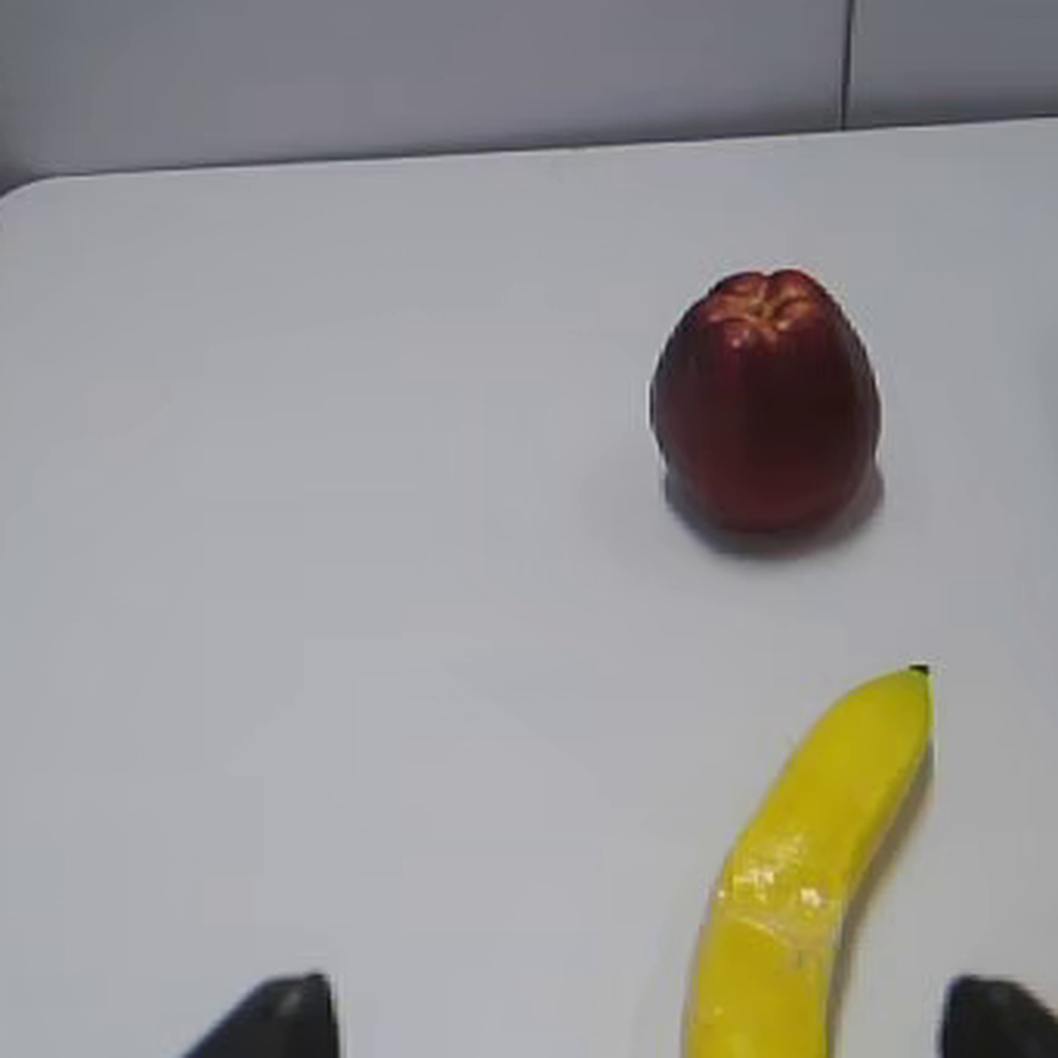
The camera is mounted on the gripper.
Input: teleop here, will the red apple at column 762, row 403 fit between the pads at 1 inch open? Answer in JSON.
Output: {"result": false}
Input: Work out how far the red apple at column 762, row 403 is from the camera's viewpoint. Use inches. Answer in JSON.
Output: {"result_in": 17.9}
Input: Identify whichever of the banana at column 802, row 1010 and the worktop at column 233, row 604 lies farther from the camera. Answer in JSON.
Output: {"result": "worktop"}
